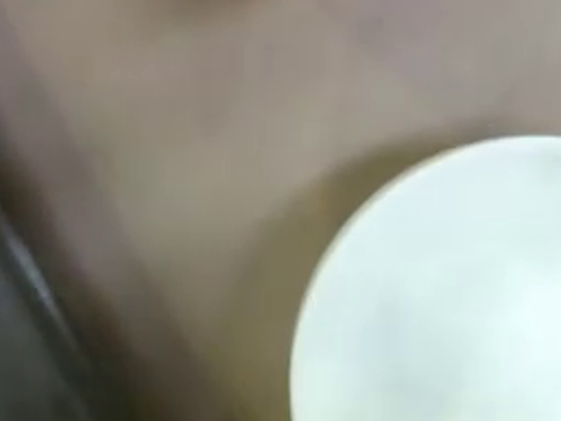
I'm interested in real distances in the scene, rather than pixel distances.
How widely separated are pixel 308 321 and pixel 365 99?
0.070 meters

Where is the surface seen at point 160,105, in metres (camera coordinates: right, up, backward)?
(-0.032, 0.028, -0.207)

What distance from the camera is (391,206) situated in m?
0.165

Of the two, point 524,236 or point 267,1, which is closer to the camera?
point 524,236

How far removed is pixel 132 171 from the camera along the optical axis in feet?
0.683

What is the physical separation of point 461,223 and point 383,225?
18 mm

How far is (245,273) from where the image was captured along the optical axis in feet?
0.702

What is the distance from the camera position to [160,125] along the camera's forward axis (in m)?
0.207

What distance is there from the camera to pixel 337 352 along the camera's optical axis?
0.560ft

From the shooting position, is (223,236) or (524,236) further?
(223,236)

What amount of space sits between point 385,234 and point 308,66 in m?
0.061

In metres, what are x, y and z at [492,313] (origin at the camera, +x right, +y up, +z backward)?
(0.048, -0.023, -0.176)

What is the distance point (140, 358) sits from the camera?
0.216 metres

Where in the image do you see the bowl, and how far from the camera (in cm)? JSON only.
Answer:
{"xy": [505, 352], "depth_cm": 17.8}

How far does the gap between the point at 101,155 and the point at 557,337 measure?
0.125m

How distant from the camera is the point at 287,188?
212 mm

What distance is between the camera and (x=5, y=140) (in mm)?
205
